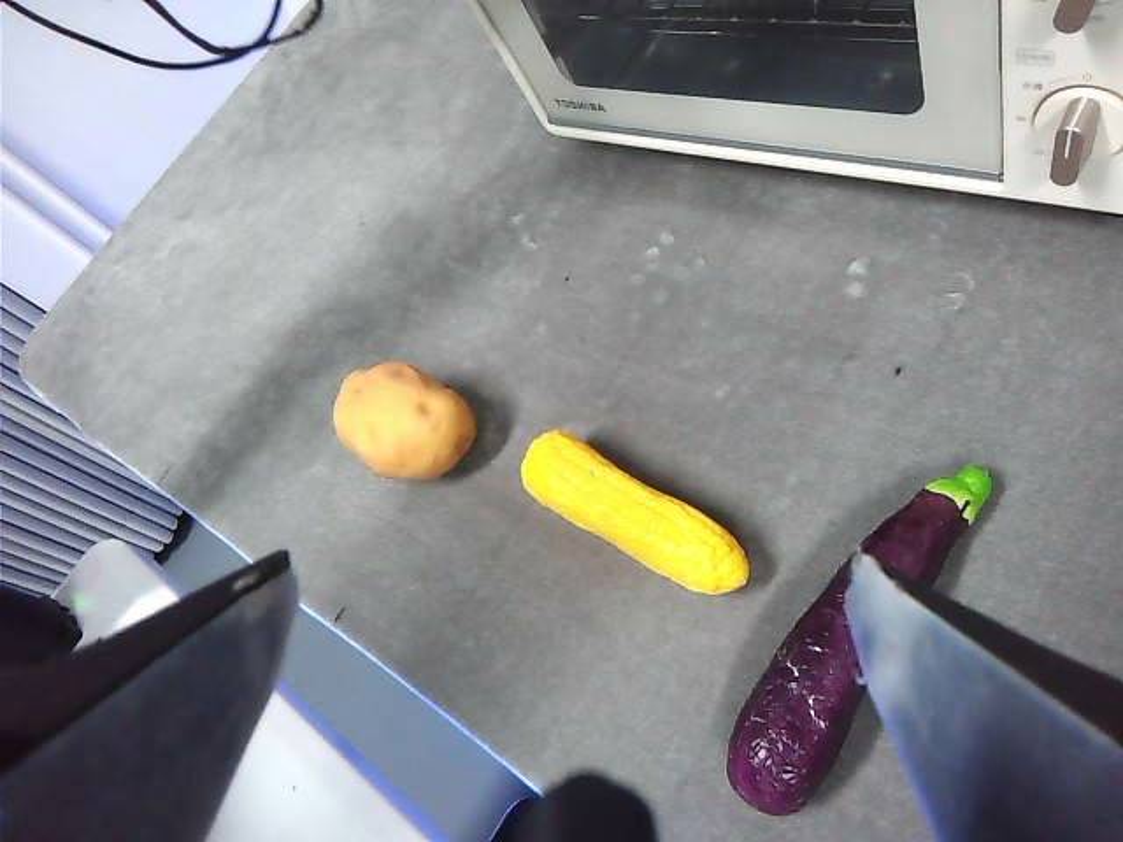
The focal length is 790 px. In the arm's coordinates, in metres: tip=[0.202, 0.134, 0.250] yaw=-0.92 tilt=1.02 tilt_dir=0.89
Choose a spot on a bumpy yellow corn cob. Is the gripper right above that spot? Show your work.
Bumpy yellow corn cob: at (664, 534)
Where the gripper would land: (772, 786)
Error right in the image ≈ -0.033 m
Error up in the image ≈ 0.105 m
Image right, in the arm's axes = (cos(yaw), sin(yaw)) = (cos(-0.92), sin(-0.92)) = (0.606, -0.796)
Image up, in the arm's axes = (-sin(yaw), cos(yaw)) = (0.796, 0.606)
Move = error right * image right + error up * image up = -0.033 * (0.606, -0.796) + 0.105 * (0.796, 0.606) = (0.064, 0.090) m
Target = tip + move = (0.202, 0.134) + (0.064, 0.090) = (0.266, 0.224) m
Length of the move = sqrt(0.064^2 + 0.090^2) = 0.110 m
Lined up (within 0.02 m)? 0.110 >= 0.02, so no
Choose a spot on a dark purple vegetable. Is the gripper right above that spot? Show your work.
Dark purple vegetable: at (797, 714)
Where the gripper would land: (772, 786)
Error right in the image ≈ 0.014 m
Error up in the image ≈ 0.023 m
Image right, in the arm's axes = (cos(yaw), sin(yaw)) = (cos(-0.92), sin(-0.92)) = (0.606, -0.796)
Image up, in the arm's axes = (-sin(yaw), cos(yaw)) = (0.796, 0.606)
Move = error right * image right + error up * image up = 0.014 * (0.606, -0.796) + 0.023 * (0.796, 0.606) = (0.027, 0.003) m
Target = tip + move = (0.202, 0.134) + (0.027, 0.003) = (0.229, 0.137) m
Length of the move = sqrt(0.027^2 + 0.003^2) = 0.027 m
Lined up (within 0.02 m)? 0.027 >= 0.02, so no
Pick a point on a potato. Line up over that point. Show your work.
Potato: at (404, 421)
Where the gripper would land: (772, 786)
Error right in the image ≈ -0.170 m
Error up in the image ≈ 0.189 m
Image right, in the arm's axes = (cos(yaw), sin(yaw)) = (cos(-0.92), sin(-0.92)) = (0.606, -0.796)
Image up, in the arm's axes = (-sin(yaw), cos(yaw)) = (0.796, 0.606)
Move = error right * image right + error up * image up = -0.170 * (0.606, -0.796) + 0.189 * (0.796, 0.606) = (0.047, 0.250) m
Target = tip + move = (0.202, 0.134) + (0.047, 0.250) = (0.249, 0.384) m
Length of the move = sqrt(0.047^2 + 0.250^2) = 0.254 m
Lined up before moving (within 0.02 m)? 0.254 >= 0.02, so no
